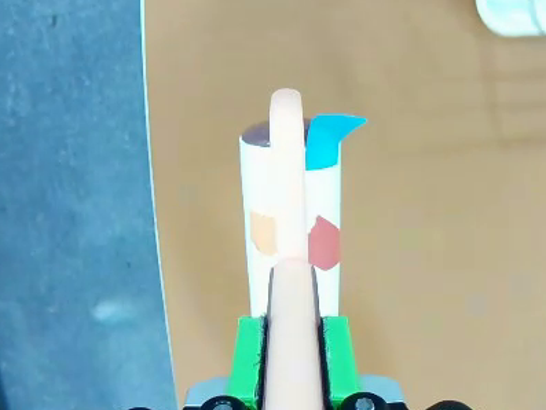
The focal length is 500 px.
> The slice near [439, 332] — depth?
No slice in view.
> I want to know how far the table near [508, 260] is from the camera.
477 mm.
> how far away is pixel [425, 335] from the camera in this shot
487 mm.
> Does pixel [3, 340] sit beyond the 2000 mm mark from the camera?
Nope.
